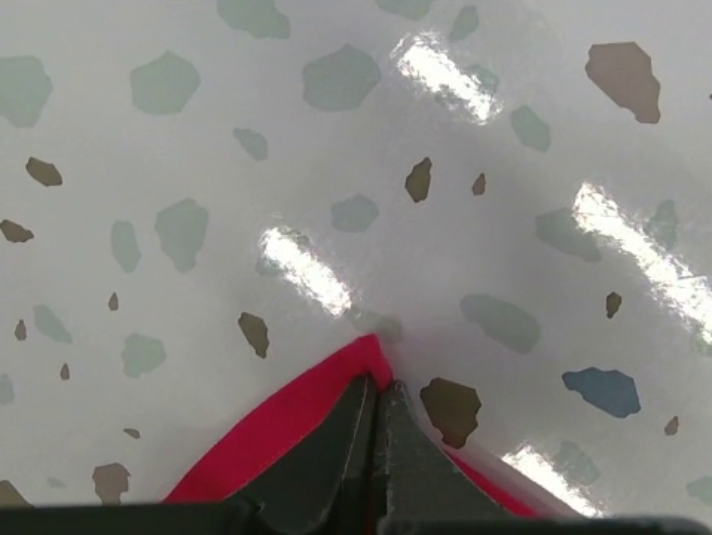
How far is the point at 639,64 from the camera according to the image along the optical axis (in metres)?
0.121

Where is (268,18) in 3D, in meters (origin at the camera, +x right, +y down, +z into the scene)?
(-0.020, -0.059, 0.142)

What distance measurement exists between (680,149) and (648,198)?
12mm

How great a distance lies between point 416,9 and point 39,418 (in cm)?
16.0

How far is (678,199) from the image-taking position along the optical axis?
4.87 inches

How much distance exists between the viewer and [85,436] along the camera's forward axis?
0.588 ft

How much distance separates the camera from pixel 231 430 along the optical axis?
165 millimetres

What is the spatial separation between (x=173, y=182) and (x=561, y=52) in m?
0.100

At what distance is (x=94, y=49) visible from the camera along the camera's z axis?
15.5cm

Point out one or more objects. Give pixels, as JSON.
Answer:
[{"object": "red cloth", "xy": [290, 431]}]

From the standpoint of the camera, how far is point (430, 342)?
145 millimetres

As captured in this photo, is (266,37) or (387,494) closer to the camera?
(387,494)

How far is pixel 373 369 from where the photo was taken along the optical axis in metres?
0.147

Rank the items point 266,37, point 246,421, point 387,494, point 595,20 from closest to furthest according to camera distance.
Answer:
point 387,494 → point 595,20 → point 266,37 → point 246,421

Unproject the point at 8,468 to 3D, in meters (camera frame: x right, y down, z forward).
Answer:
(-0.110, 0.064, 0.190)

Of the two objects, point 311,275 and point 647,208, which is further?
point 311,275

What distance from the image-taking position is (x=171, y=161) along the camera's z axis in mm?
155

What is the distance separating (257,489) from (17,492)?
152 millimetres
